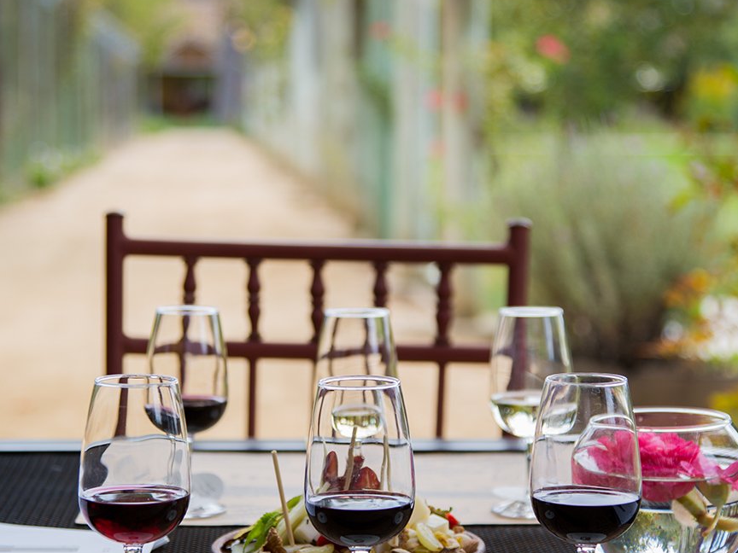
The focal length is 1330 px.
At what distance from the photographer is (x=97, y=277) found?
31.5 feet

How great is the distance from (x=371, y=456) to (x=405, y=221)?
27.8ft

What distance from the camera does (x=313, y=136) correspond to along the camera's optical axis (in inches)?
722

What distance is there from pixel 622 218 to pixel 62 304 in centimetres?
418

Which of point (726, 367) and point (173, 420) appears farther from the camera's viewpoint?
point (726, 367)

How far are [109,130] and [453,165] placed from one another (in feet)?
84.9

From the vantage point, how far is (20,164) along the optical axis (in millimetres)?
17668

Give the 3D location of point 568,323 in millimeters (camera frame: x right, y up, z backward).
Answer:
(797, -186, -5326)

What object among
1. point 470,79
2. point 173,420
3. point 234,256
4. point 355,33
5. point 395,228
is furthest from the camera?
point 355,33

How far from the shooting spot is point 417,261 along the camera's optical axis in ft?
7.26

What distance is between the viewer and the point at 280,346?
2.08 m

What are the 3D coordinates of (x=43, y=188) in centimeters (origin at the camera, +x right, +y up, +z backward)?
(-465, 127, -1900)

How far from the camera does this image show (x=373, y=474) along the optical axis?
0.94m

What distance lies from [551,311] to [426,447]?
360 millimetres

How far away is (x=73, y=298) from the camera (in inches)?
342

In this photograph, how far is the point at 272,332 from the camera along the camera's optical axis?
7.04 metres

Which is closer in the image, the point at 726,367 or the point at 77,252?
the point at 726,367

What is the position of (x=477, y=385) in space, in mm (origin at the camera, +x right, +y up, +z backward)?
(484, -488, -5962)

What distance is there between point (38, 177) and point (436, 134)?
10.9 metres

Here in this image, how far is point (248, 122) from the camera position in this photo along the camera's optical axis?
139 ft

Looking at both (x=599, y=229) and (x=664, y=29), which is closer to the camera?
(x=599, y=229)

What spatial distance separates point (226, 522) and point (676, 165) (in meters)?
5.26

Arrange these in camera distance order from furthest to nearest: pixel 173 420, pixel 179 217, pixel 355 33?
pixel 179 217, pixel 355 33, pixel 173 420
